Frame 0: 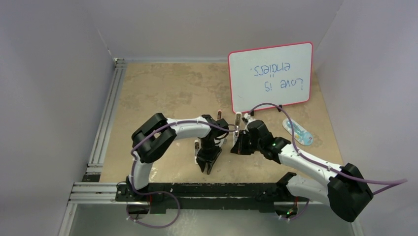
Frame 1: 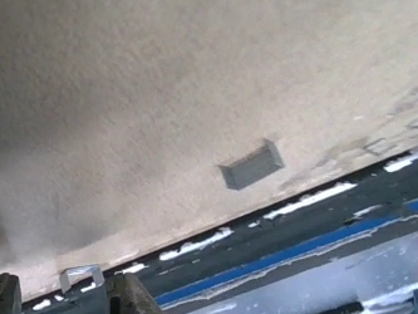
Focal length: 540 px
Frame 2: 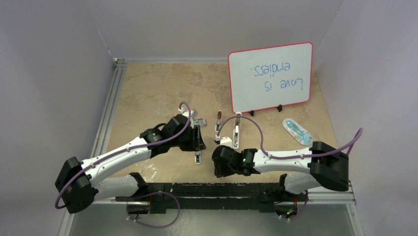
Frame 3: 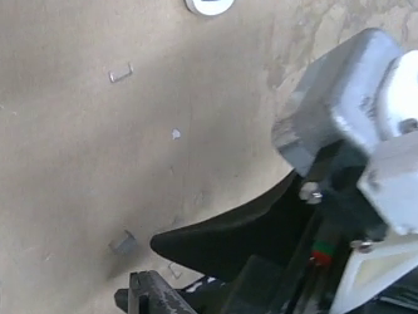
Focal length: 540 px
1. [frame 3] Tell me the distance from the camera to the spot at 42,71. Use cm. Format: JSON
{"answer_cm": 23.8}
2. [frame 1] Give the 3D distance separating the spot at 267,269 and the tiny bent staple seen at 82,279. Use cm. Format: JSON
{"answer_cm": 8.7}
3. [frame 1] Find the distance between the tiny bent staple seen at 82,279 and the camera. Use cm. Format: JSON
{"answer_cm": 18.4}
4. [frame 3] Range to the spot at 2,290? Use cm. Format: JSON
{"answer_cm": 24.7}
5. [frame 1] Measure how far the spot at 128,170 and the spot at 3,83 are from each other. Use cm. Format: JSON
{"answer_cm": 4.6}
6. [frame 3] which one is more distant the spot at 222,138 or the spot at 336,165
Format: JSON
{"answer": "spot at 222,138"}
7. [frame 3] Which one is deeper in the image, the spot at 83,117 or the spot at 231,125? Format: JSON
{"answer": "spot at 231,125"}
